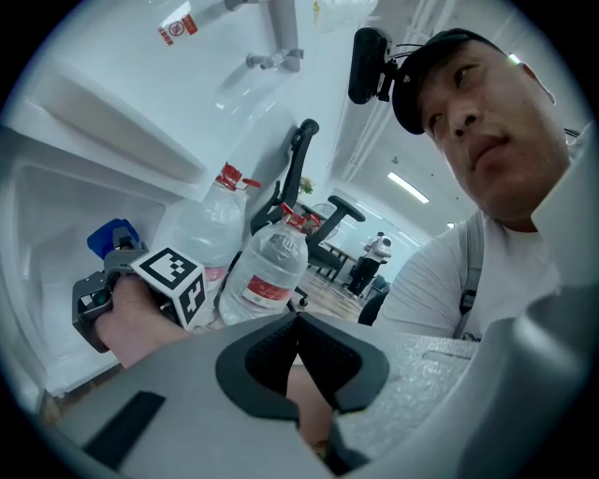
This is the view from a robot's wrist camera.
1. How far is the spot at (358, 144) from where the picture was taken? Reply in plain English.
Somewhere near 2.42 meters.
2. Along the viewing direction, how far away is the spot at (379, 122)? Reply in plain English.
It's roughly 1.74 meters from the lens.
3. Check: the spot at (422, 160) nearer than 6 meters to camera?
Yes.
4. Depth-wise, which is further back, the spot at (407, 177) or the spot at (230, 214)? Reply in plain English.
The spot at (407, 177) is more distant.
5. From the camera's point of view, is the spot at (252, 275) or the spot at (360, 134) farther away? Reply in plain English.
Looks like the spot at (360, 134).
